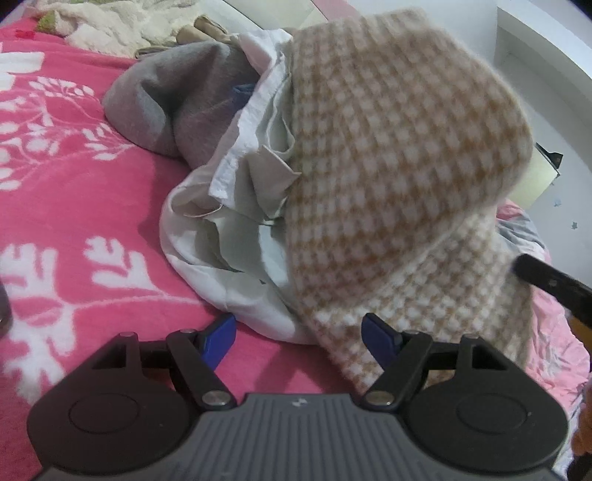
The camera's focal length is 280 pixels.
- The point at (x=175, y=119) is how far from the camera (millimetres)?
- 213 mm
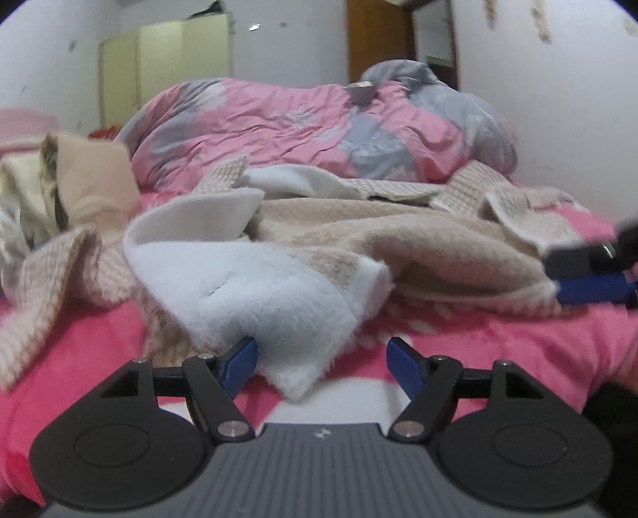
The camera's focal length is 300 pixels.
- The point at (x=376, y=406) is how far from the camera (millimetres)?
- 158 mm
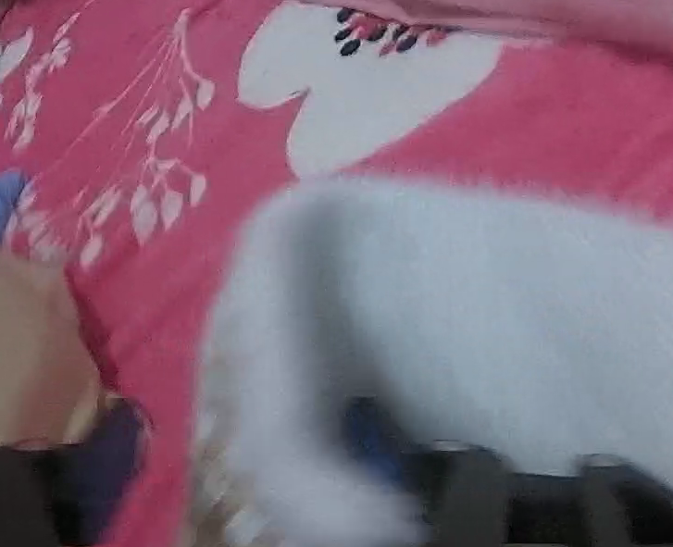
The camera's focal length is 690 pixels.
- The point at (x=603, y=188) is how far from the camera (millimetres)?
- 204 mm
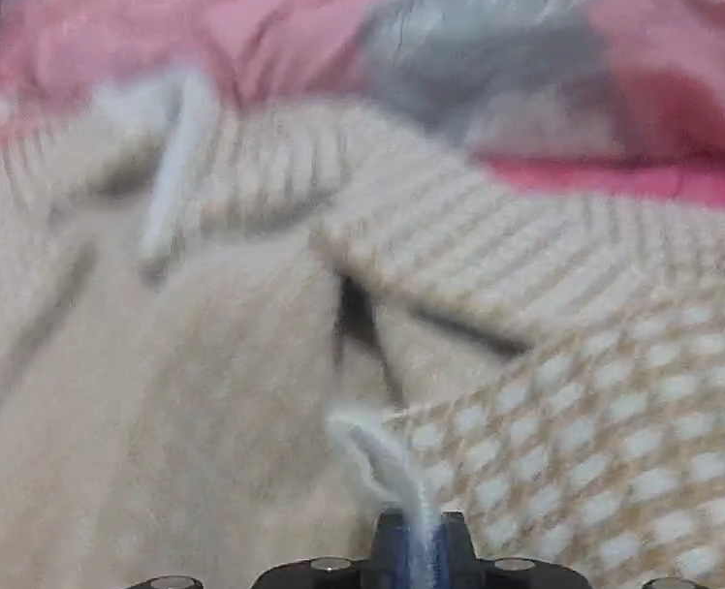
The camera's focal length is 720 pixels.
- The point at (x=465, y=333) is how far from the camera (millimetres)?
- 244 mm
